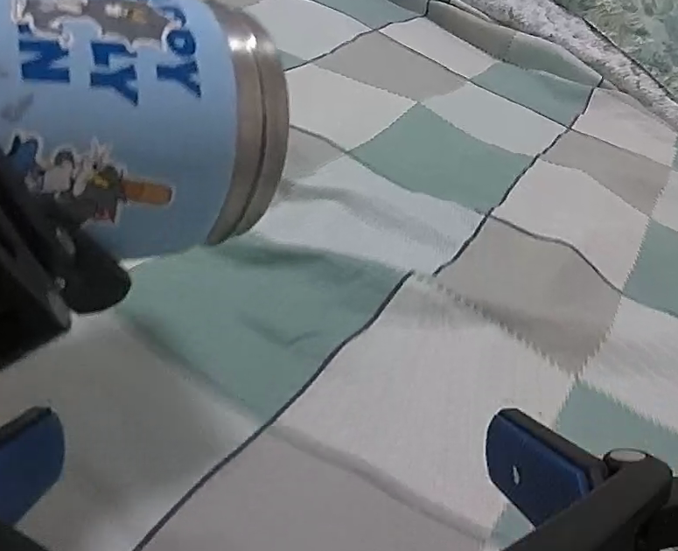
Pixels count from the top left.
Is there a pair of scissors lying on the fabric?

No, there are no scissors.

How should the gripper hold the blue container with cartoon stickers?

Grip it firmly but gently around its rounded side so that it doesn't slip or get scratched.

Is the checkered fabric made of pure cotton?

I can't tell what fibre the fabric is made of from a photo.

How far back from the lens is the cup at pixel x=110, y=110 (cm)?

approximately 13.3 centimetres

